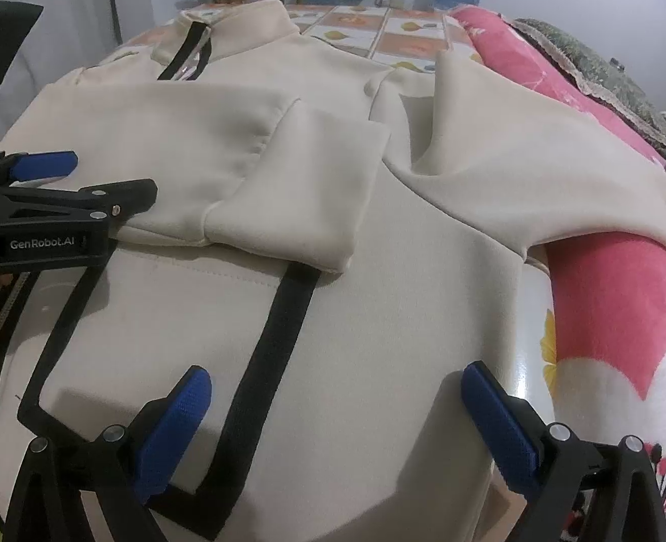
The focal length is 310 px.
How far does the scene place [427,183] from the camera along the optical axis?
15.2 cm

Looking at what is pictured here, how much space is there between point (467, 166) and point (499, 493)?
163mm

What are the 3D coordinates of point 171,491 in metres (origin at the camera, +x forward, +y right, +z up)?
(0.085, -0.062, -0.083)

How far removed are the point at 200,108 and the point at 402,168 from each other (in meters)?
0.15

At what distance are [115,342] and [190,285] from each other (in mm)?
45

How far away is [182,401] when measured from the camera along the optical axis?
0.273 ft

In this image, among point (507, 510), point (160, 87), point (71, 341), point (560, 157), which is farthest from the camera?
point (160, 87)

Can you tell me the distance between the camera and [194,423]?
89 mm

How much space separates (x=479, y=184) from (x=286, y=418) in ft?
0.49

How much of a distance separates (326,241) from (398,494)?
3.97 inches

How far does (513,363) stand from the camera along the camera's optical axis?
0.357 feet

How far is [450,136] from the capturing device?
0.16 metres

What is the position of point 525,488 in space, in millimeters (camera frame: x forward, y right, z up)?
(55, 51, -57)

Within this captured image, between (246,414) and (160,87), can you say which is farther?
(160,87)

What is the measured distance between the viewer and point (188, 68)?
242 mm

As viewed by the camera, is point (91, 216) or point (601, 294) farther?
point (601, 294)

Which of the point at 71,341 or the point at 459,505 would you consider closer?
the point at 459,505

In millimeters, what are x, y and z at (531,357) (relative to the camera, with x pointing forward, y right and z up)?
(113, 87, -37)

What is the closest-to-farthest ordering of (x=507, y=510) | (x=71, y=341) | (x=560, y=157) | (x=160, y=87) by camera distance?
1. (x=507, y=510)
2. (x=71, y=341)
3. (x=560, y=157)
4. (x=160, y=87)

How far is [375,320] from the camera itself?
12.6cm

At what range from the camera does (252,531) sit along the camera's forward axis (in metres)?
0.08

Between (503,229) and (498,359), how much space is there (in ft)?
0.21

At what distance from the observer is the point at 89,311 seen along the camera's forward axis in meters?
0.12
